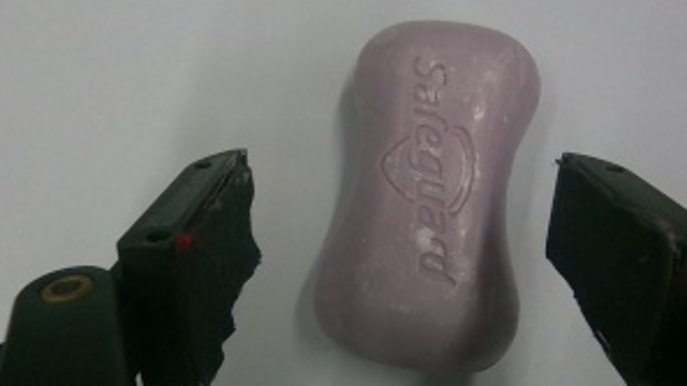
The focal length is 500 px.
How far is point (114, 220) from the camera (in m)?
0.16
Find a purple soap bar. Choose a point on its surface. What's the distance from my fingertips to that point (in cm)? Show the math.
Where the fingertips would meet: at (399, 204), depth: about 11.4 cm
Purple soap bar: at (415, 285), depth: about 11.5 cm
Ahead = object depth - fingertip depth = 11.5 - 11.4 = 0.1 cm
Right of the fingertips: about 0.4 cm
Down from the fingertips: about 1.9 cm
Straight-line distance = sqrt(ahead^2 + right^2 + down^2) = sqrt(0.1^2 + 0.4^2 + 1.9^2) = 1.9 cm
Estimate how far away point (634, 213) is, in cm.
7.6
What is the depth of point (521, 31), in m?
0.17
